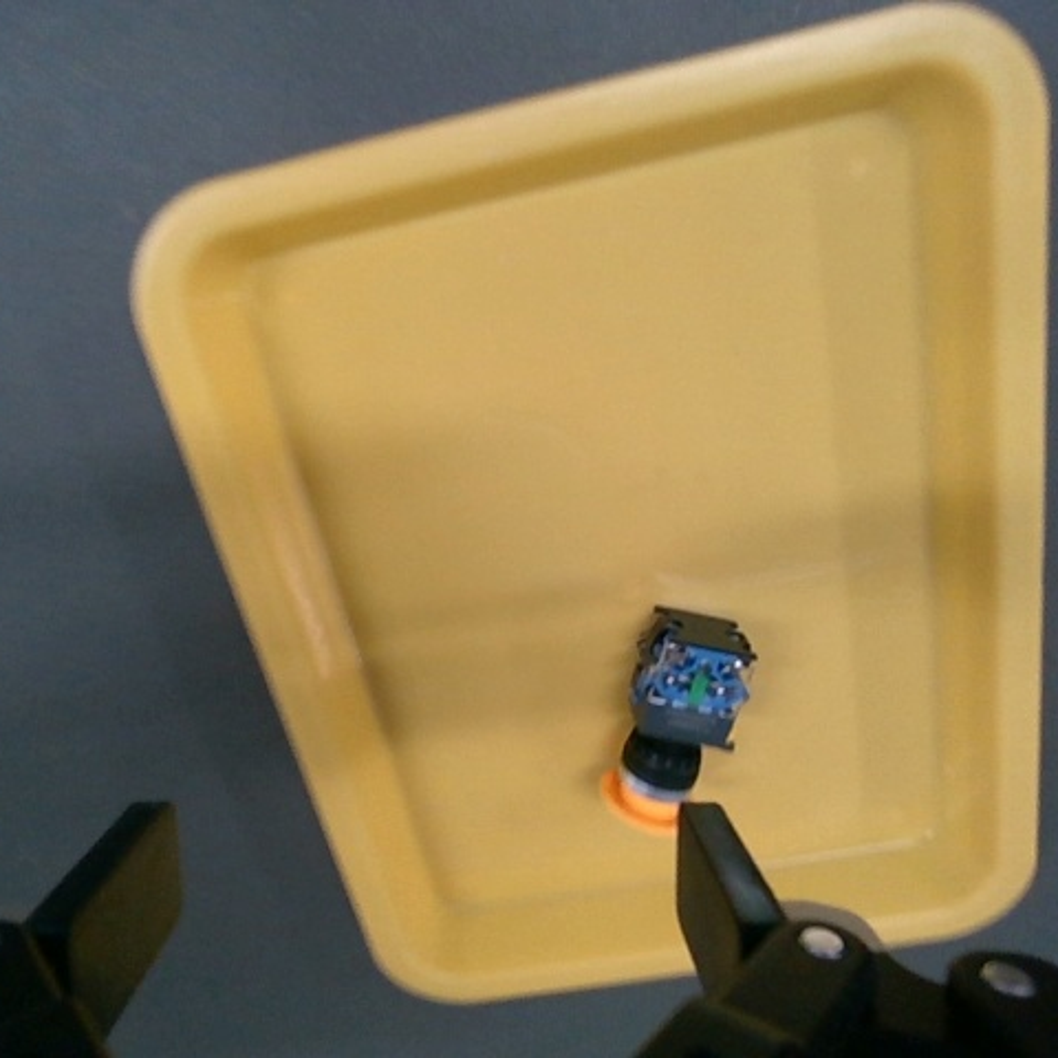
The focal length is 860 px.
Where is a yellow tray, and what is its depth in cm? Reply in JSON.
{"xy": [677, 336], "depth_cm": 28.1}
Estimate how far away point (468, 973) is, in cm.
36.1
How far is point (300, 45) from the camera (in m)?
0.257
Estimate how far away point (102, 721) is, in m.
0.354
